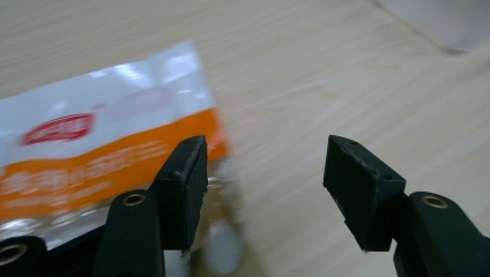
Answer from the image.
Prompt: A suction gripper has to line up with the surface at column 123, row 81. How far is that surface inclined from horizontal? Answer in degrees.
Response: 20

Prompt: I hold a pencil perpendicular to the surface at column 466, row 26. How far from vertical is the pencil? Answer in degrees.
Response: 1

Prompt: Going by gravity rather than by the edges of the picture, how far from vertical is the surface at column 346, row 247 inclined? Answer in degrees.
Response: 90

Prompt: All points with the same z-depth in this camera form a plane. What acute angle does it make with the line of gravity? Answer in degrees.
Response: 61

